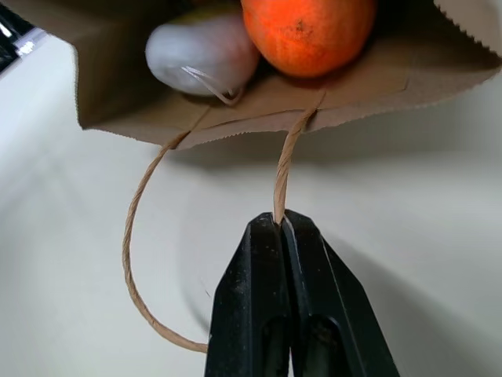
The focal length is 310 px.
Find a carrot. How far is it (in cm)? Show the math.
Location: (307, 32)
Endpoints: (252, 39), (366, 39)
Apparent span = 366 − 252 = 114 px
Physical span ≈ 5.4 cm
Depth = focal length × physical span / apparent span = 310 × 5.4 / 114 = 14.7 cm
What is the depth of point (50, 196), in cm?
27.9
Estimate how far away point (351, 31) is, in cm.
13.4
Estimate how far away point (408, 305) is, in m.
0.118
